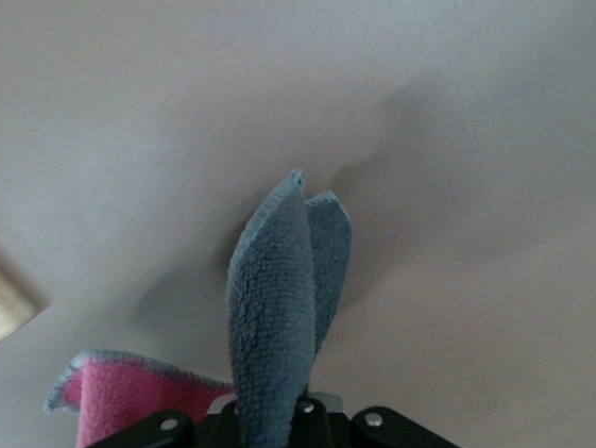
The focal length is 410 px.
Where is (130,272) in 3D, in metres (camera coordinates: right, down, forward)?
(-0.104, 0.030, 0.257)

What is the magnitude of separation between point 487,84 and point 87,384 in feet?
0.810

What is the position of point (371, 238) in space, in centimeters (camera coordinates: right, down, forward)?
(4.2, 0.8, 23.2)

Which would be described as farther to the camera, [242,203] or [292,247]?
[242,203]

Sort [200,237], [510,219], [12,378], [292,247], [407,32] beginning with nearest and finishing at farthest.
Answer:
[292,247] < [407,32] < [510,219] < [200,237] < [12,378]

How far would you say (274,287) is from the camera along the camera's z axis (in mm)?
118

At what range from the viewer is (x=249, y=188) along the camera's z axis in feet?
0.751

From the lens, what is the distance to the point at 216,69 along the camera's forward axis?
8.18 inches

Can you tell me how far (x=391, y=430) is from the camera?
104 mm

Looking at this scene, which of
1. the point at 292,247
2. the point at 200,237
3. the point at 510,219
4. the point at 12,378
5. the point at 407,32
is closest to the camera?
the point at 292,247

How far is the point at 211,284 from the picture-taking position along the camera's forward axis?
0.833 feet

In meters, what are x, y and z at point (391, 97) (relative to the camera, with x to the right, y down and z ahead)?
(0.047, -0.063, 0.203)

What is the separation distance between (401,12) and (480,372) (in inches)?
8.52

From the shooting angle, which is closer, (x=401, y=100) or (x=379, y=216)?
(x=401, y=100)

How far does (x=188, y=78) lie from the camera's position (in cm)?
21.1

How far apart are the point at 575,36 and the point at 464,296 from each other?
0.471 ft

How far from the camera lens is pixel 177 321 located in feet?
0.877

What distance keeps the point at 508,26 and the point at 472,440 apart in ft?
0.847

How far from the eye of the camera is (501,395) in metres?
0.261

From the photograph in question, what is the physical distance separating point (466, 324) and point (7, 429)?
1.134ft

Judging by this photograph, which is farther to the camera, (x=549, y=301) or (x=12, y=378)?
(x=12, y=378)

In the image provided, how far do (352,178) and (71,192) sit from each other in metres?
0.162

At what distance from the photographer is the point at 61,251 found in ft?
0.843
